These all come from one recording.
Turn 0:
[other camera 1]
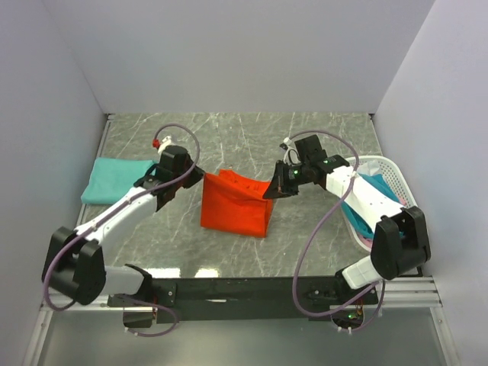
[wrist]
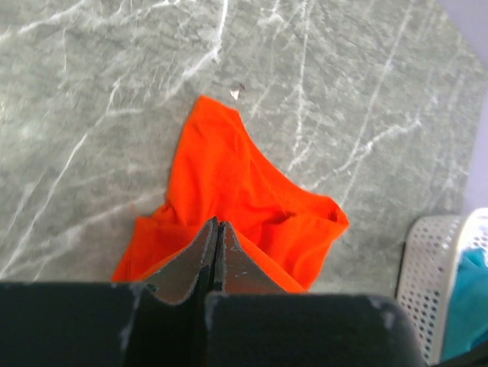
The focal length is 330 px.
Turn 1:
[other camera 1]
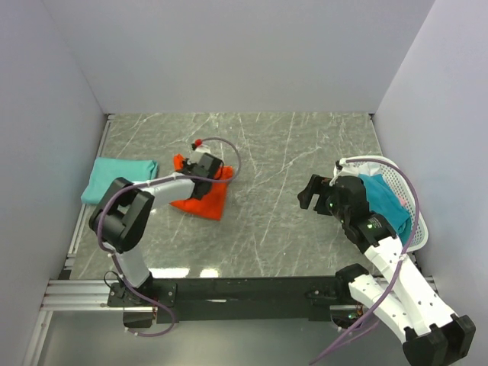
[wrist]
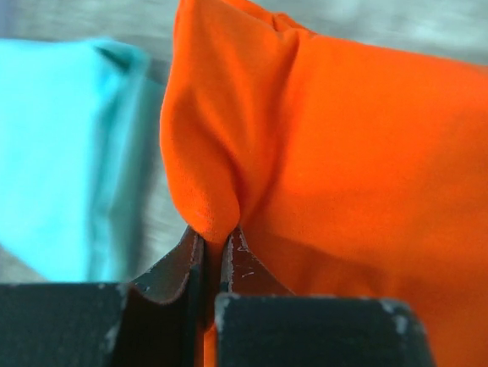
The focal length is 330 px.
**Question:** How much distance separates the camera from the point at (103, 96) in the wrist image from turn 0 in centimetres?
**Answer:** 24.2

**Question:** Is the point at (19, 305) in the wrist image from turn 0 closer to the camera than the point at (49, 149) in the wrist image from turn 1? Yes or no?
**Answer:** Yes

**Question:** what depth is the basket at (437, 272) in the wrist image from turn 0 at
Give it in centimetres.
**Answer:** 48.7

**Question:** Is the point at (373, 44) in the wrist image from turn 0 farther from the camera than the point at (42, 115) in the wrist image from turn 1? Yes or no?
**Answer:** Yes

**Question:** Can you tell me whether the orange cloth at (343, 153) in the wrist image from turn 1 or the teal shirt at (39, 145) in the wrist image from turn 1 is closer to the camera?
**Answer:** orange cloth

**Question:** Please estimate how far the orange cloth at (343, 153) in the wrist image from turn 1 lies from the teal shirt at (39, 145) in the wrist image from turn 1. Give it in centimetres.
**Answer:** 22.9

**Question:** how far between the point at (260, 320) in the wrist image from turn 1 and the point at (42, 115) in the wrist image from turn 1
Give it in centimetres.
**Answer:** 27.8

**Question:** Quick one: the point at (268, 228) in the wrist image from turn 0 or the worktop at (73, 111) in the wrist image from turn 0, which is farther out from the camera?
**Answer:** point at (268, 228) in the wrist image from turn 0

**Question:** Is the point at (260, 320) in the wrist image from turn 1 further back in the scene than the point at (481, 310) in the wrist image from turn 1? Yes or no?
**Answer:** No

